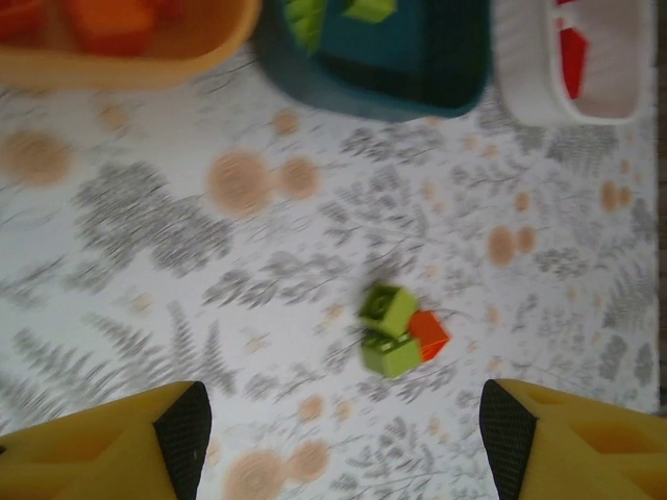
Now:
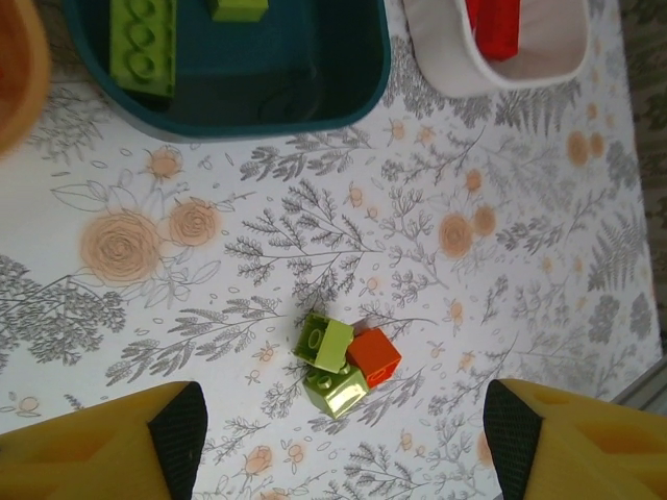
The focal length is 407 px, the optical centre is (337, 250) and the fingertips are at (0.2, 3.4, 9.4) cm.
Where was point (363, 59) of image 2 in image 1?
[466, 70]
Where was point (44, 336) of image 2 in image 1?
[163, 246]
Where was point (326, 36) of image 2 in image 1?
[431, 48]
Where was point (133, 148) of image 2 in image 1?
[266, 102]
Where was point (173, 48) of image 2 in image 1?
[320, 25]
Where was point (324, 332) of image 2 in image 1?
[392, 298]
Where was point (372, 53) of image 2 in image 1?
[477, 65]
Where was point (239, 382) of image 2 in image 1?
[308, 331]
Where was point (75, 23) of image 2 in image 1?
out of view
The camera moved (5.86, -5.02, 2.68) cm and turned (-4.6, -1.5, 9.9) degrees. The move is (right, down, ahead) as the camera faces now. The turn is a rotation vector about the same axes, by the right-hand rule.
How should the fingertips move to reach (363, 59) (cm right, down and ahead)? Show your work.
Same point in image 1: (466, 70)
Lens distortion: small
With the camera's turn undone = (466, 70) rotated by (4.6, 1.5, -9.9) degrees = (446, 6)
Shift in x = 446 − 363 = 83 px
Pixels from centre = 446 − 337 = 109 px
Depth = (focal length × move right − pixels from centre × move ahead) ÷ shift = (407 × 5.86 − 109 × 2.68) ÷ 83 = (2385.02 − 292.12) ÷ 83 = 2092.9 ÷ 83 = 25.2 cm
Right of the camera = (x − centre x) × depth ÷ focal length = (363 − 337) × 25.2 ÷ 407 = 1.6 cm
Down from the camera = (y − centre y) × depth ÷ focal length = (59 − 250) × 25.2 ÷ 407 = -11.8 cm
From the fingertips = (right, down, depth) − fingertips = (1.6, -11.8, 25.2) − (0.2, 3.4, 9.4) = (1.4, -15.2, 15.8) cm
Between the fingers? no
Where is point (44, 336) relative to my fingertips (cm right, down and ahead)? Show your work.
Same point in image 1: (163, 246)
Lens distortion: small
With the camera's turn undone = (163, 246) rotated by (4.6, 1.5, -9.9) degrees = (174, 242)
Shift in x = 174 − 44 = 130 px
Pixels from centre = 174 − 337 = -163 px
Depth = (focal length × move right − pixels from centre × move ahead) ÷ shift = (407 × 5.86 − (-163) × 2.68) ÷ 130 = (2385.02 − (-436.84)) ÷ 130 = 2821.86 ÷ 130 = 21.7 cm
Right of the camera ≈ -15.8 cm
Down from the camera ≈ 4.7 cm
From the fingertips = (right, down, depth) − fingertips = (-15.8, 4.7, 21.7) − (0.2, 3.4, 9.4) = (-16.0, 1.3, 12.3) cm
Between the fingers? no
